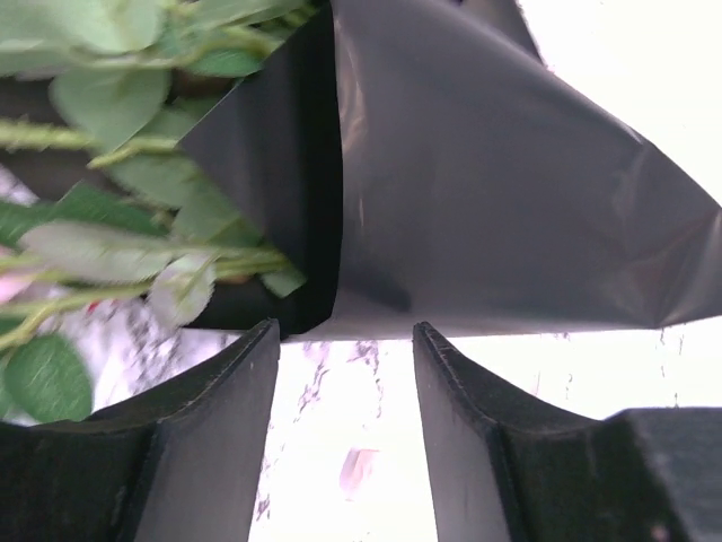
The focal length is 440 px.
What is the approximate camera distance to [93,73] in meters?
0.135

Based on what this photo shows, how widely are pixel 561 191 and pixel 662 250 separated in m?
0.071

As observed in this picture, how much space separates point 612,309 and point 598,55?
0.141 m

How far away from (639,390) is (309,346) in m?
0.232

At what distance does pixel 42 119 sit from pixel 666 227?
265 mm

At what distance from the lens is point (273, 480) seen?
21.9 cm

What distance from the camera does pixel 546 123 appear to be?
0.592ft

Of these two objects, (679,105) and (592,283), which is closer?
(592,283)

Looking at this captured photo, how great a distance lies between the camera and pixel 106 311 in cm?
18.3

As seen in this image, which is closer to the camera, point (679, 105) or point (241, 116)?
point (241, 116)

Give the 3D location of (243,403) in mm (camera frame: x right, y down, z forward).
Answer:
(-28, 29, 100)

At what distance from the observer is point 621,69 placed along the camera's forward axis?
0.248 m

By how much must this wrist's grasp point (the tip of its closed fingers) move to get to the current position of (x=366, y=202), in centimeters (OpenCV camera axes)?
(0.7, -4.5, 0.8)

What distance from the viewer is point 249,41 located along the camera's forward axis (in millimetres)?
147

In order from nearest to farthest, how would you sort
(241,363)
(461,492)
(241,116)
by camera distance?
1. (461,492)
2. (241,363)
3. (241,116)

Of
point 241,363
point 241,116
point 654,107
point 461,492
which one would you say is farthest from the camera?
point 654,107

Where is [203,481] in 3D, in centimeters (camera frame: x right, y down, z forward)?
(-2.8, 3.6, 7.7)

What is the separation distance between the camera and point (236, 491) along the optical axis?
0.096 meters

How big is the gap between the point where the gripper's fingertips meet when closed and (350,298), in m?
0.020

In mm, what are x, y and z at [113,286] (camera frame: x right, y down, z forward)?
(-88, 3, 154)

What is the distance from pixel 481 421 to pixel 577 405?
0.249m

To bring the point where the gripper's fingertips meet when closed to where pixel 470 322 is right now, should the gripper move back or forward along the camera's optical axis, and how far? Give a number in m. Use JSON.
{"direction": "forward", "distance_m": 0.037}

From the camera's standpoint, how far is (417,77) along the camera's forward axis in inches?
6.17

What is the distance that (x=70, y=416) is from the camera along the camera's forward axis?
0.163 meters

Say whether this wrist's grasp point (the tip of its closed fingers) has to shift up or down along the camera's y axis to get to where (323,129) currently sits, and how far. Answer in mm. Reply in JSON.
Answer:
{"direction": "up", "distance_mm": 71}

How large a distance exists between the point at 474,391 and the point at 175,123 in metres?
0.146

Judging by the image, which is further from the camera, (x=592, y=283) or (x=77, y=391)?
(x=592, y=283)
